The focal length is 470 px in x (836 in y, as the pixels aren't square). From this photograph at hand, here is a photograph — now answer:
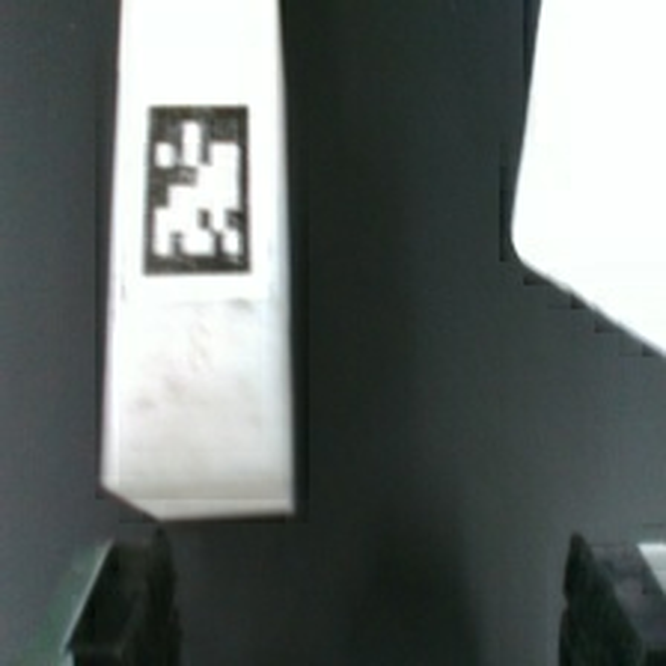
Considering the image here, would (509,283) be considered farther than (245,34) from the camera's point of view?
Yes

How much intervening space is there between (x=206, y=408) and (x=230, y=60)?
4.0 cm

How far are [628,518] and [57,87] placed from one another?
0.157 m

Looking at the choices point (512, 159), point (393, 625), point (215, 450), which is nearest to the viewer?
point (215, 450)

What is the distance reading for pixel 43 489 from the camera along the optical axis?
0.107m

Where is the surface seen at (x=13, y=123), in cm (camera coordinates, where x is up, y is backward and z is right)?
(3.0, -12.2, -8.4)

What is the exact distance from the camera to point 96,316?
0.377 feet

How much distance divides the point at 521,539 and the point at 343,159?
69 millimetres

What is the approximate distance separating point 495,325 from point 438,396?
0.019m

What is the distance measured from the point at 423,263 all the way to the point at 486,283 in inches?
0.65

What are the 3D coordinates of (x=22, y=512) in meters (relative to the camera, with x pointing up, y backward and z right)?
(-0.023, -0.106, -0.071)

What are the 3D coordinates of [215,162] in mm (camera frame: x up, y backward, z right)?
(18, -89, -23)

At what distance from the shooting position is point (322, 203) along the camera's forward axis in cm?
12.3

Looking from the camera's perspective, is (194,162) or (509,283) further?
(509,283)

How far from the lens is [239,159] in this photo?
0.295 feet

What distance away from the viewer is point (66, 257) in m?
0.117

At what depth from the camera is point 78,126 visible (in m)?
0.123

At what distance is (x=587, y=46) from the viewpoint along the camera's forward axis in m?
0.134

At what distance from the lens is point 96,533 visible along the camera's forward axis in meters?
0.106

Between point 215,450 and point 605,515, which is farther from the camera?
point 605,515

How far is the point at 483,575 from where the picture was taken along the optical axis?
0.110m

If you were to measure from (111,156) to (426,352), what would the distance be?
0.281ft

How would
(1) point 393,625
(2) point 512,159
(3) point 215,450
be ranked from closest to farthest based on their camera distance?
(3) point 215,450, (1) point 393,625, (2) point 512,159
